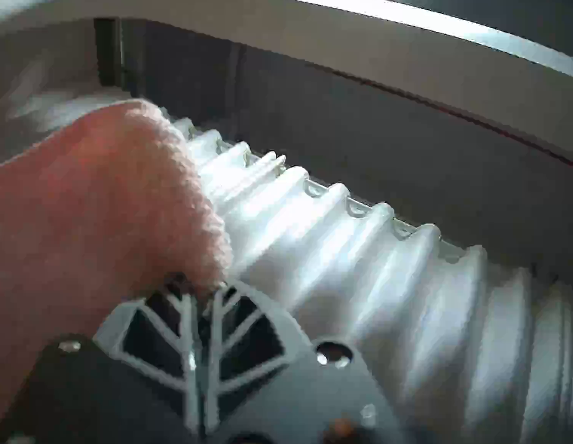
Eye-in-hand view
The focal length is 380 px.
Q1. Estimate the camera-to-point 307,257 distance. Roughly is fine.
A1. 1.6 metres

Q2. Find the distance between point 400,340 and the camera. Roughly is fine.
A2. 1.4 metres

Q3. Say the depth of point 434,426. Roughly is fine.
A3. 1.2 metres

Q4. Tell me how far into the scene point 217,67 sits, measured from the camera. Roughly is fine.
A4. 2.8 metres

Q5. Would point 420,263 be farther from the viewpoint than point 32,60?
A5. No

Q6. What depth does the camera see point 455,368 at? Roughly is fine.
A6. 1.3 metres

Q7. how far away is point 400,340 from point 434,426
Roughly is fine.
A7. 0.3 metres

